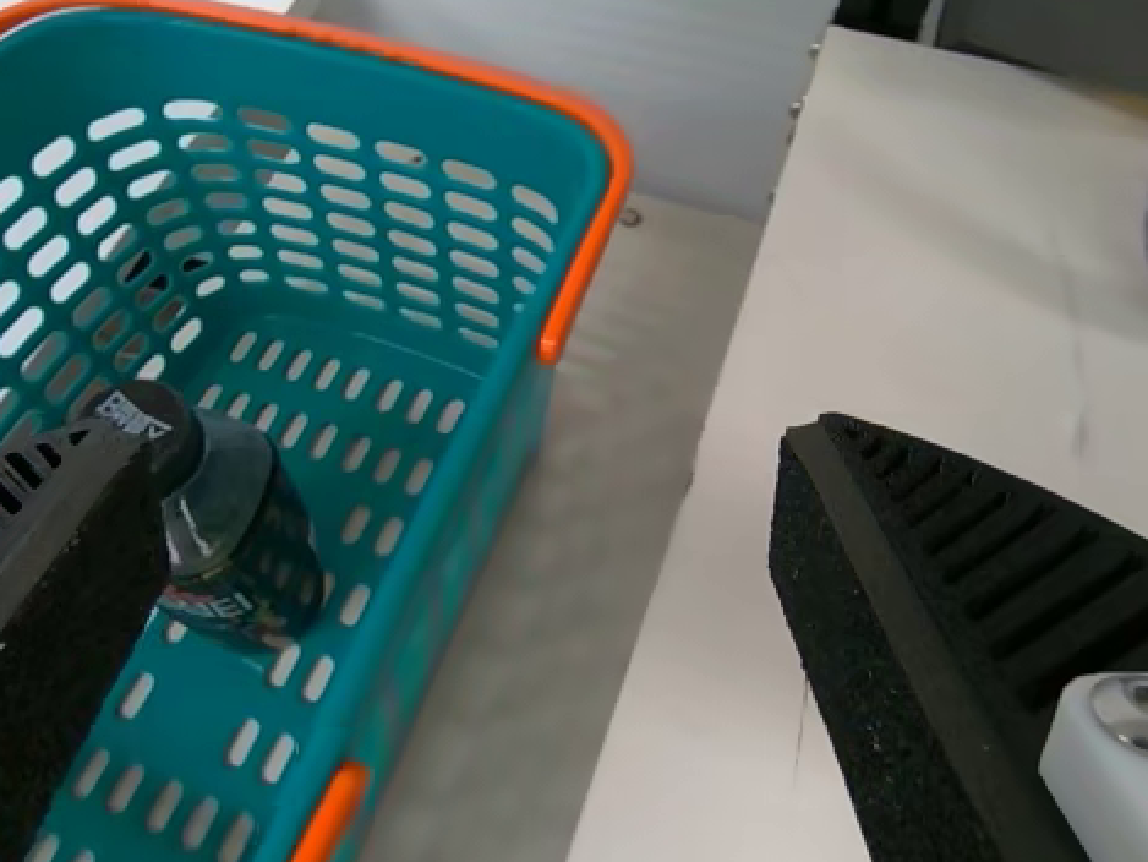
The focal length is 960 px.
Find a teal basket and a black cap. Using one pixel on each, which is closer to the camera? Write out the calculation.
Teal basket: pixel (339, 233), depth ≈ 47.9 cm
Black cap: pixel (148, 410), depth ≈ 31.7 cm
Comparison: 31.7 < 47.9
Closer to the camera: black cap
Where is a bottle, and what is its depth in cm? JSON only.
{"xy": [246, 584], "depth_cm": 36.3}
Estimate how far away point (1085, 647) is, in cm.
7.8
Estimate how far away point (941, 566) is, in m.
0.090
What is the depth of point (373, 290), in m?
0.504
